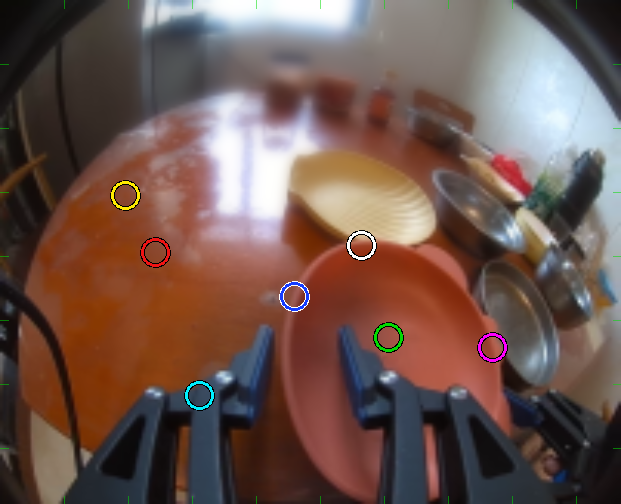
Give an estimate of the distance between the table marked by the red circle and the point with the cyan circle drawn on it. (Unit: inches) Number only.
5.1

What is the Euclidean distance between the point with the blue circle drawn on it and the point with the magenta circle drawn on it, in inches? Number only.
5.3

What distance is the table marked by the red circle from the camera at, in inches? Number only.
6.0

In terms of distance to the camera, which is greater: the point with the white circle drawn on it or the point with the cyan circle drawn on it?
point with the white circle drawn on it

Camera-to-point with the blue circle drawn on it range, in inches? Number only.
4.8

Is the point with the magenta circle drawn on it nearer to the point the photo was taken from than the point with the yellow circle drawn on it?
Yes.

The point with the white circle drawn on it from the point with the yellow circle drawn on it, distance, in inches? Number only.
9.4

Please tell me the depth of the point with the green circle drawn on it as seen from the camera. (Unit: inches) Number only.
5.6

